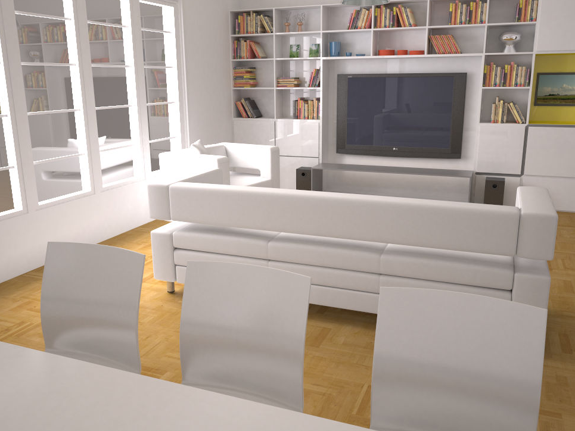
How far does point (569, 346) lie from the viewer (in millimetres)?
3156

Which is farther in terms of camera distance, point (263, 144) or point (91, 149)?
point (263, 144)

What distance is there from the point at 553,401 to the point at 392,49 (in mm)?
5199

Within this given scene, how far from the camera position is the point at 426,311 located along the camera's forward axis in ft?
5.34

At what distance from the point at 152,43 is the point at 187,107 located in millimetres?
891

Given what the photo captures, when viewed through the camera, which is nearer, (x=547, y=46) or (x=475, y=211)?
(x=475, y=211)

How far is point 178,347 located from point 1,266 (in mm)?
1956

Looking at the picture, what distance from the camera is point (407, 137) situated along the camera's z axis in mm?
6944

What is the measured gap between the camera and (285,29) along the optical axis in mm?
7291

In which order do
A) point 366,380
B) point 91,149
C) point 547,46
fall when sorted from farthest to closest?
point 547,46, point 91,149, point 366,380

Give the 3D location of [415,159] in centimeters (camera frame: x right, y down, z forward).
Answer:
(170, -75, 706)

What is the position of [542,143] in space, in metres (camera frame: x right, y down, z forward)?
(2.98, -0.85, 6.17)

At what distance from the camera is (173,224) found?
13.1ft

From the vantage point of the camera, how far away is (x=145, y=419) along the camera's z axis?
1350 mm

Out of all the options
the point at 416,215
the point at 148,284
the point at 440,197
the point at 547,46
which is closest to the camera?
the point at 416,215

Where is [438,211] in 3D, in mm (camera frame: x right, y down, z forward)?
(863, -26, 3016)

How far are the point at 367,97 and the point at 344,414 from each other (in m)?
5.19

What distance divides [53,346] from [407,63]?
5.83 meters

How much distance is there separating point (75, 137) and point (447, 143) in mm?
4452

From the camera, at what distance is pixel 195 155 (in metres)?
5.16

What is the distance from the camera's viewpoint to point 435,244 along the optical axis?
10.1 feet

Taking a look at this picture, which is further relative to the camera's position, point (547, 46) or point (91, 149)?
point (547, 46)

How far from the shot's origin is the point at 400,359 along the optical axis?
163 cm
